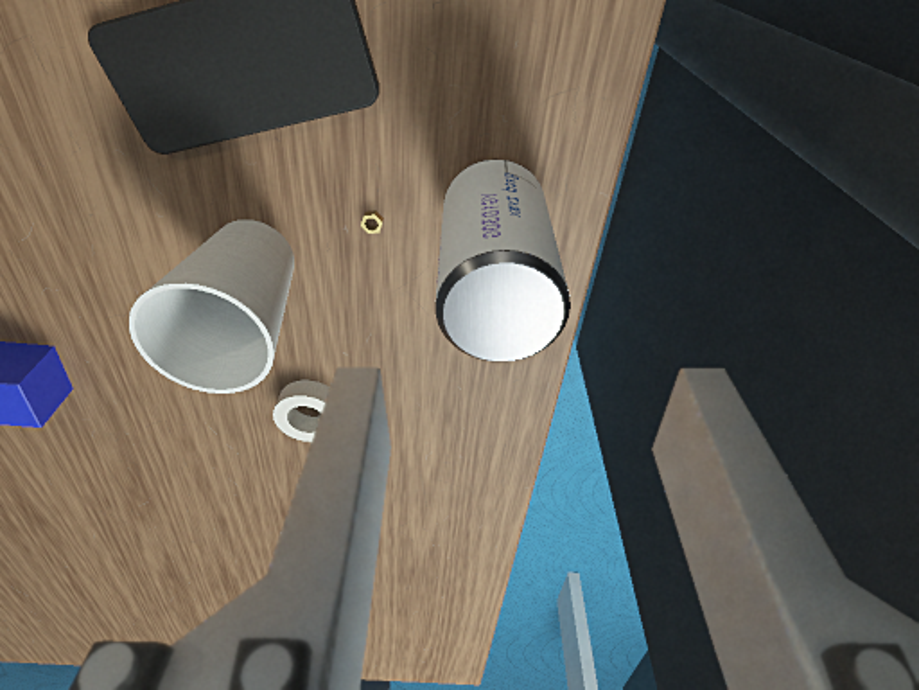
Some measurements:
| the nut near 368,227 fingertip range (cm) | 30 |
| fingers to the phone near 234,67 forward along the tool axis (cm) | 27 |
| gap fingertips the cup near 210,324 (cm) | 32 |
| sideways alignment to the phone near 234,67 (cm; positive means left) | 14 |
